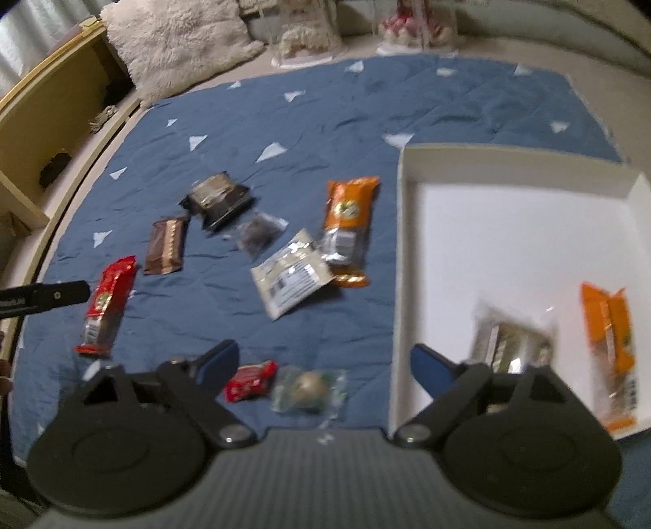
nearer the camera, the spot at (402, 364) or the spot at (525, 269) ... the spot at (402, 364)
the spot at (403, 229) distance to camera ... 24.9 cm
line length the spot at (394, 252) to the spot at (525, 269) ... 13.0 cm
